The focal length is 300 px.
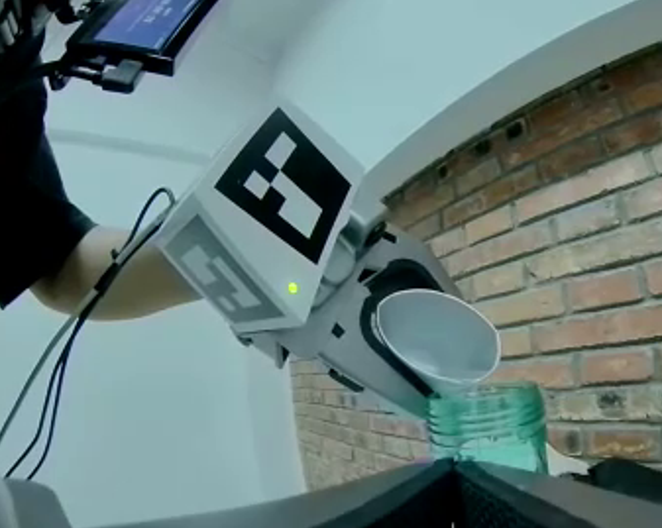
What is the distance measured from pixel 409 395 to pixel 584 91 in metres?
0.570

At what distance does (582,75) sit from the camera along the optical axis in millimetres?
324

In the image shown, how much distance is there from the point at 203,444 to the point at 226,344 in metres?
0.457

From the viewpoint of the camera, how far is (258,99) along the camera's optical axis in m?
1.876

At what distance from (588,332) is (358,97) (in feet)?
2.557

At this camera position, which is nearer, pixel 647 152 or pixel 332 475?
pixel 647 152

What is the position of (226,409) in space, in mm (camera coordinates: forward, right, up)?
(1309, -503, -618)

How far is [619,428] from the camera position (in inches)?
9.06

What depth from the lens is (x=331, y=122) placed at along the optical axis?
0.908 m

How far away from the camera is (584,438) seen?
273 mm

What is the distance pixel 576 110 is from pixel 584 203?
0.177m

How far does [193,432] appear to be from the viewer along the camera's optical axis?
4.111 ft

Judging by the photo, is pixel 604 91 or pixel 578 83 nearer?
pixel 604 91

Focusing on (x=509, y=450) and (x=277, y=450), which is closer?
(x=509, y=450)

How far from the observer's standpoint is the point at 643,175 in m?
0.261

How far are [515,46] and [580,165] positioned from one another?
0.708 ft

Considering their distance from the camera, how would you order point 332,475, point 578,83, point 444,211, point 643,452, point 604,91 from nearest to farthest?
point 643,452, point 604,91, point 578,83, point 444,211, point 332,475

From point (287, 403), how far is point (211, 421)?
0.356 m

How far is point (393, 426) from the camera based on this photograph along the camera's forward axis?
0.676 metres

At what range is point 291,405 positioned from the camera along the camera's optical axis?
133.2 cm

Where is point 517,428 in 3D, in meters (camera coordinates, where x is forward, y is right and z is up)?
(0.102, 0.080, -0.076)

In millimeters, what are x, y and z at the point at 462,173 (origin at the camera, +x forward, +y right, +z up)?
(587, 263, 202)

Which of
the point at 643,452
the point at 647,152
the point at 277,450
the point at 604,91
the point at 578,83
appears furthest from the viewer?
the point at 277,450
